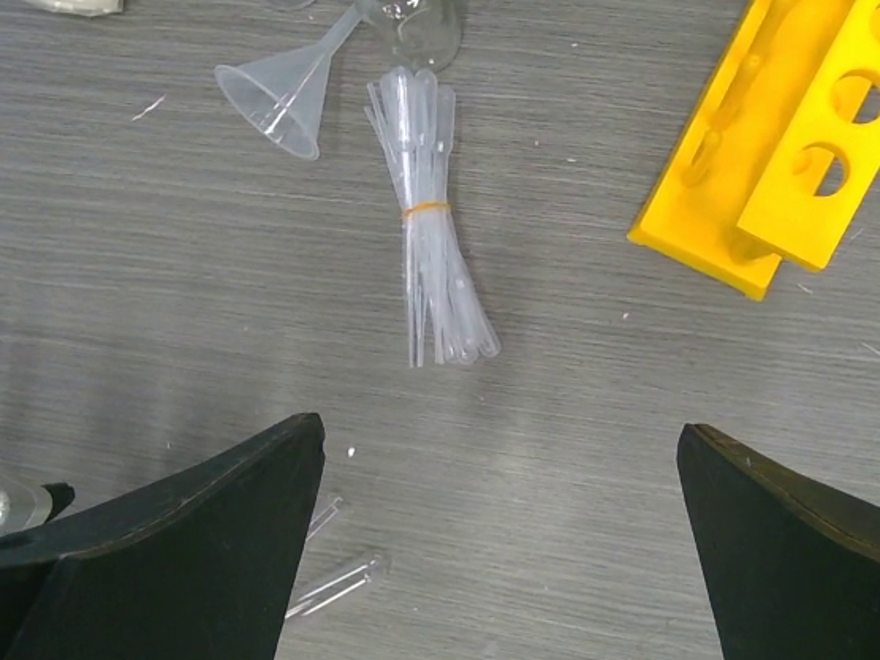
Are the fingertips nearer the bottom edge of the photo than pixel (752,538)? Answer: No.
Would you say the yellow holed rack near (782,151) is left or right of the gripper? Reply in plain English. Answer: Right, that's it.
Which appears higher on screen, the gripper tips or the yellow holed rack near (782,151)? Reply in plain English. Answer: The yellow holed rack near (782,151) is higher in the photo.
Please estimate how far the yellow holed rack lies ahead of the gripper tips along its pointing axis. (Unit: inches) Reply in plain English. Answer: About 5.4 inches.
